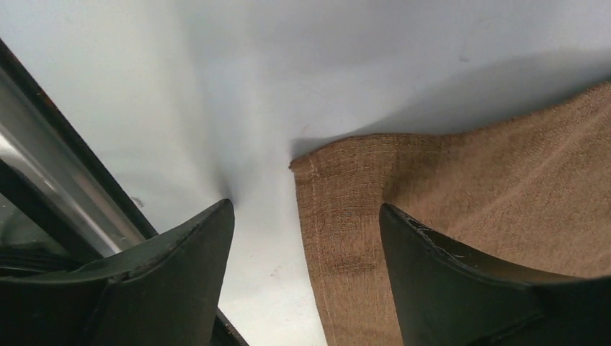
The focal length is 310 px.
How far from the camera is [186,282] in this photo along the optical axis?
9.6 centimetres

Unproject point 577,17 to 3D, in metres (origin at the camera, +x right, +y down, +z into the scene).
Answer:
(0.100, -0.058, 0.114)

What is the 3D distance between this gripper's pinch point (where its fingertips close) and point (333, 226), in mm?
28

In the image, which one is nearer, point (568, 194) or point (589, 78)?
point (589, 78)

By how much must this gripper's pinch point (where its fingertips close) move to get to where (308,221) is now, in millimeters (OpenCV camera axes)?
(2, 7, 15)

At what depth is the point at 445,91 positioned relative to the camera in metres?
0.127

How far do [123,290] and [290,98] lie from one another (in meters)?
0.085

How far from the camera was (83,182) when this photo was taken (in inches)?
5.45

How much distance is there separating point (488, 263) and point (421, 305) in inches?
1.05

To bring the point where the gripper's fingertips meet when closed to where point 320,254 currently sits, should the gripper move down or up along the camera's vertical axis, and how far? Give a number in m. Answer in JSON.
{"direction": "down", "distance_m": 0.030}

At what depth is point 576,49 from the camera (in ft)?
0.399

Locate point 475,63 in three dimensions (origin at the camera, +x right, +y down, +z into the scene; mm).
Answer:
(66, -44, 120)

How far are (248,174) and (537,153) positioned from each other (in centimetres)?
14.5

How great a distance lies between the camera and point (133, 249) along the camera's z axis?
9.0cm

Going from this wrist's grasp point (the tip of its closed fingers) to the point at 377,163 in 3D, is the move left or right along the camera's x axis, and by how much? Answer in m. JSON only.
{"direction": "right", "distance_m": 0.035}

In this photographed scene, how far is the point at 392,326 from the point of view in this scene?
25.3 cm

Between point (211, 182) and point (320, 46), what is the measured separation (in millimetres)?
76

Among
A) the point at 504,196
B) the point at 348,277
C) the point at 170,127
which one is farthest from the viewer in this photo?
the point at 348,277

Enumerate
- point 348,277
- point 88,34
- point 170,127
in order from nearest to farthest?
point 88,34, point 170,127, point 348,277

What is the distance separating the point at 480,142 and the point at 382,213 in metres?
0.058

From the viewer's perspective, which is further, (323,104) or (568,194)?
(568,194)

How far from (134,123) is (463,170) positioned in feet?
0.500

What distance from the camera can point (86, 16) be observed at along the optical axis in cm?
9.6

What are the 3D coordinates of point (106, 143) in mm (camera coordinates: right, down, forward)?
(-81, -12, 124)

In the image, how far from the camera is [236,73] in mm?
112

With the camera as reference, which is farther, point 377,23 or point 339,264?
point 339,264

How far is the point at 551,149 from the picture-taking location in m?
0.156
